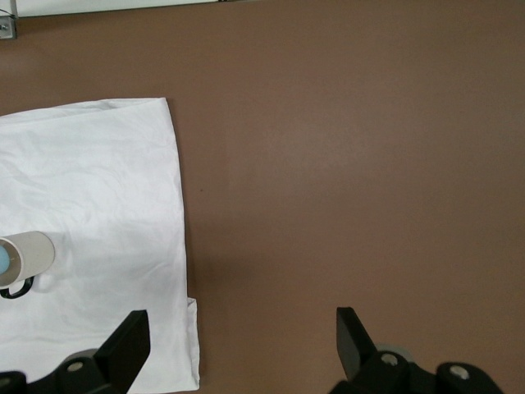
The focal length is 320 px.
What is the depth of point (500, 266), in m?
0.638
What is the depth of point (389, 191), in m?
0.637
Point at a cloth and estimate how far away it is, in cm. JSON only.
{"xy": [90, 172], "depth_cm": 63.8}
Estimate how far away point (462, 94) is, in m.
0.624
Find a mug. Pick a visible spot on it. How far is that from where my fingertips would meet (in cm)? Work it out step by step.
Where the fingertips would meet: pixel (243, 313), depth ~ 16.4 cm
Mug: pixel (29, 249), depth ~ 58.5 cm
Forward = object depth - fingertip depth = 58.5 - 16.4 = 42.1 cm
Right of the fingertips ~ -42.6 cm
Down from the fingertips ~ 3.6 cm
Straight-line distance = sqrt(forward**2 + right**2 + down**2) = sqrt(42.1**2 + (-42.6)**2 + 3.6**2) = 60.0 cm
